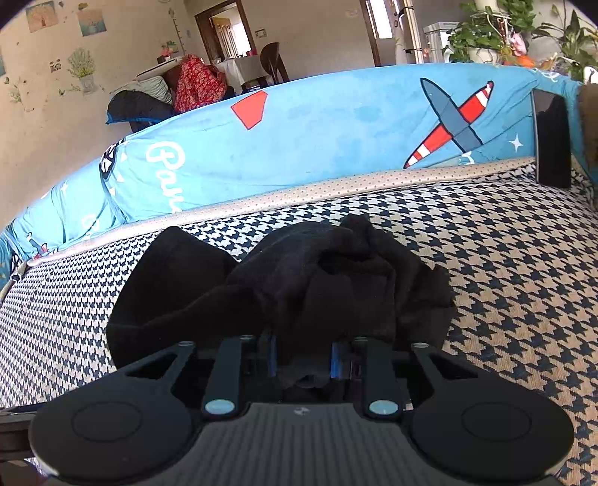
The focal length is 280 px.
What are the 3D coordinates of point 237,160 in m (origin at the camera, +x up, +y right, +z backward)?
(0.162, -0.105, -0.426)

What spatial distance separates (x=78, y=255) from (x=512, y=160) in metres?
0.934

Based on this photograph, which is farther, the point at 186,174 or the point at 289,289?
the point at 186,174

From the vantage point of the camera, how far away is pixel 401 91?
339mm

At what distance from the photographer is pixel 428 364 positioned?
0.073 meters

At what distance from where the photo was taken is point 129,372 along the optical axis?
0.066m

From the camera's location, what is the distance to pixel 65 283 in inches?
17.80

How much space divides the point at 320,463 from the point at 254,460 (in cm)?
1.2

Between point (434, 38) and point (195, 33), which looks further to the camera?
point (195, 33)

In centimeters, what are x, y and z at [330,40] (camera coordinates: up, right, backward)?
(318.1, 41.6, -309.9)

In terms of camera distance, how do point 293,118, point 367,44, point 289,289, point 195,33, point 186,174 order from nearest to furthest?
point 289,289 < point 293,118 < point 186,174 < point 195,33 < point 367,44

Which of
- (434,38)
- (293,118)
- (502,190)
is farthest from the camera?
(434,38)

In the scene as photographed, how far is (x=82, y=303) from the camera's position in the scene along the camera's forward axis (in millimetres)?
380

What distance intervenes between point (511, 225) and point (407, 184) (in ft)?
0.531

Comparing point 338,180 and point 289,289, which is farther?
point 338,180

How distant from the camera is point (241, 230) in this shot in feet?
1.281

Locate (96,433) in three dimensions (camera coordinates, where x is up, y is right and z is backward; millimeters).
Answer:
(-37, -43, -38)

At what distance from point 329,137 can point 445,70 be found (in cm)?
22.3

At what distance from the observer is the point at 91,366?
0.275m

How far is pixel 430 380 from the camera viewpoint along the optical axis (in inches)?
2.53

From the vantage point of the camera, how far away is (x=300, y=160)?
0.411 meters

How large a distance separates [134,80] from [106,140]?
1.794ft

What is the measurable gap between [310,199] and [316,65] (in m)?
4.053
